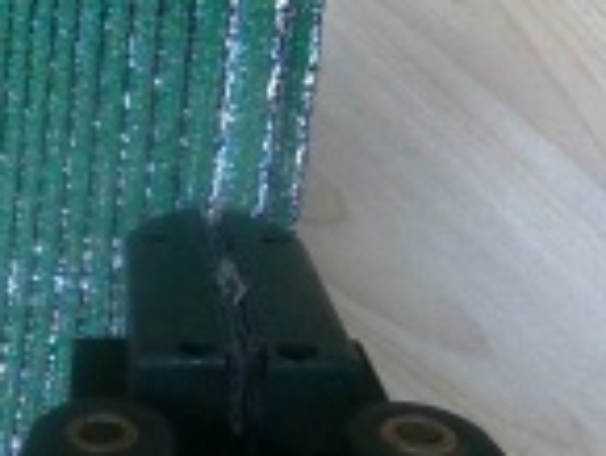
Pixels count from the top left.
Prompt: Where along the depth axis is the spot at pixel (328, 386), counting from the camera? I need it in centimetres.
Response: 8.1 cm

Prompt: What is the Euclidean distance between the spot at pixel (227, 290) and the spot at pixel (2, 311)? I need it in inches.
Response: 3.1 in

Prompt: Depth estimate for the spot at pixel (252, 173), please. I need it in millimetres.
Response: 117 mm

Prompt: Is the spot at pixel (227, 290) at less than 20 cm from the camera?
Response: Yes

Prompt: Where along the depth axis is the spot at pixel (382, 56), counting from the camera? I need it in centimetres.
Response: 24.5 cm

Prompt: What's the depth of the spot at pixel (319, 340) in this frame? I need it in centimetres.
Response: 8.4 cm

